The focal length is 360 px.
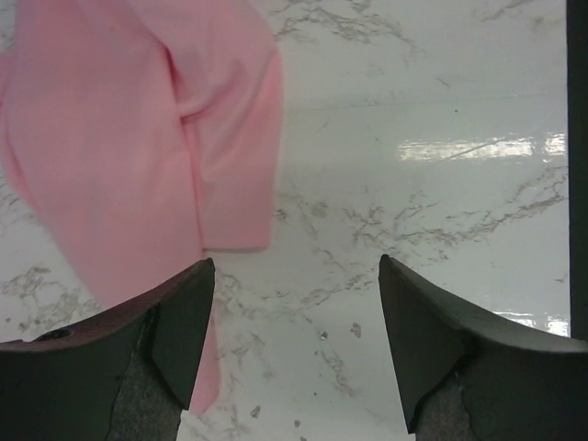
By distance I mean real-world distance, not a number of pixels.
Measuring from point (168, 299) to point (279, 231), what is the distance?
0.184 meters

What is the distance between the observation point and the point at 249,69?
0.295 meters

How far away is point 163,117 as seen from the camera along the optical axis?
1.023ft

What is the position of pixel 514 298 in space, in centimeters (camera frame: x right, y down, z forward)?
(14.5, 5.2, 24.2)

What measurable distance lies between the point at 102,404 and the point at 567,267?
0.893 feet

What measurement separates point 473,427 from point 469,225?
0.656 feet

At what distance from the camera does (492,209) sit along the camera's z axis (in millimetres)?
247

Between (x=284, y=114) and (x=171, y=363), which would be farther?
(x=284, y=114)

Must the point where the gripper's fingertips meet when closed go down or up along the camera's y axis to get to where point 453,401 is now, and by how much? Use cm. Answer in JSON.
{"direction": "down", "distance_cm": 2.1}

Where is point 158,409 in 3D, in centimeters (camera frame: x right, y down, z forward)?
(-3.6, 4.9, 9.2)

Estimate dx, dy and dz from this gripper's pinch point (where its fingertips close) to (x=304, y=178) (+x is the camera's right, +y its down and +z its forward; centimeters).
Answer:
(0.6, -5.2, 13.1)

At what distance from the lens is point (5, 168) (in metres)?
0.351

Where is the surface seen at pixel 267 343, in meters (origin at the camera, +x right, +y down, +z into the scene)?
(-0.025, 0.095, 0.281)

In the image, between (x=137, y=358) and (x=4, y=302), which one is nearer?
(x=137, y=358)

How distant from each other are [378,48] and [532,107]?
0.116 metres

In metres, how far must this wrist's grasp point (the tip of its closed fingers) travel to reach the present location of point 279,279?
0.135

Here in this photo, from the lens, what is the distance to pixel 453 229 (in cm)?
25.3

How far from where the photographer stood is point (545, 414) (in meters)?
0.055

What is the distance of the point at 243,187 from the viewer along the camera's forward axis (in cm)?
29.1

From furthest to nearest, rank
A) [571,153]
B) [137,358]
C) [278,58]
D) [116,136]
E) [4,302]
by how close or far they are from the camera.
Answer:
[4,302] > [116,136] > [278,58] > [571,153] > [137,358]

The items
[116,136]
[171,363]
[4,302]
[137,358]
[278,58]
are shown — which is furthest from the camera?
[4,302]

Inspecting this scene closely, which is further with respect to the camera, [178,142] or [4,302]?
[4,302]

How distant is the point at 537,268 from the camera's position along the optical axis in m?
0.239

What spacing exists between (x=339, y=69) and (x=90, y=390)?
269 millimetres

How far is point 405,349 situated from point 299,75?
0.765ft

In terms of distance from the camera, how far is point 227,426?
28.5cm

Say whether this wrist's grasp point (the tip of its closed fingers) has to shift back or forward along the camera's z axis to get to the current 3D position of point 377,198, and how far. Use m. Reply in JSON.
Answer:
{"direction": "forward", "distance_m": 0.117}
